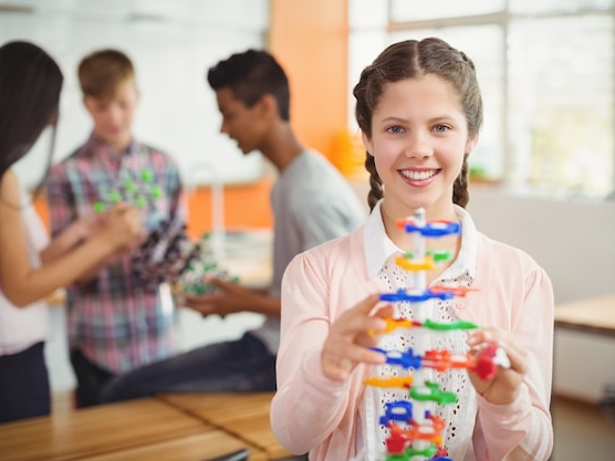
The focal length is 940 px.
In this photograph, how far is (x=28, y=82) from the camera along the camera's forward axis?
8.21 feet

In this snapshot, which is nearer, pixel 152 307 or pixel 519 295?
pixel 519 295

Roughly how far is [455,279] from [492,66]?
4.73m

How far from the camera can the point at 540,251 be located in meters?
5.43

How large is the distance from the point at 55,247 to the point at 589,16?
12.0 feet

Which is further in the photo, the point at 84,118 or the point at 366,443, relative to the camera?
the point at 84,118

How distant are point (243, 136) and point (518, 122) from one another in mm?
3438

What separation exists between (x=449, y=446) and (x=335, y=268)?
0.35 metres

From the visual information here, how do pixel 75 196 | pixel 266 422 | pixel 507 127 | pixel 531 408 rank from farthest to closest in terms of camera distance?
1. pixel 507 127
2. pixel 75 196
3. pixel 266 422
4. pixel 531 408

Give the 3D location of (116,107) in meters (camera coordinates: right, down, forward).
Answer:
(-0.66, -0.43, 3.27)

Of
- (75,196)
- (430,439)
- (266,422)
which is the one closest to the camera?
(430,439)

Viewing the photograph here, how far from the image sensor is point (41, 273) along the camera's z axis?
2511 millimetres

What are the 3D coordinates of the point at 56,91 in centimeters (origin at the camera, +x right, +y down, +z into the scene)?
(-68, -38, 255)

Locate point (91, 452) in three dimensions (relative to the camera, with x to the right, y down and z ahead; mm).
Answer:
(-515, 530, 2249)

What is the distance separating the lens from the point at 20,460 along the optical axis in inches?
86.1

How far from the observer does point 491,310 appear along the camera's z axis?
5.00ft

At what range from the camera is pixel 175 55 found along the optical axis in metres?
6.10

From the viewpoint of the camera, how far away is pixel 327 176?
2.66 meters

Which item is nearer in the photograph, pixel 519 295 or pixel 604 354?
pixel 519 295

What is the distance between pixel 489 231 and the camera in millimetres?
5713

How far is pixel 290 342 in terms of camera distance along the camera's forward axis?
151 centimetres

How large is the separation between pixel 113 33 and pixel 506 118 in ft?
8.17

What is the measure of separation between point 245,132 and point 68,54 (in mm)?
2983
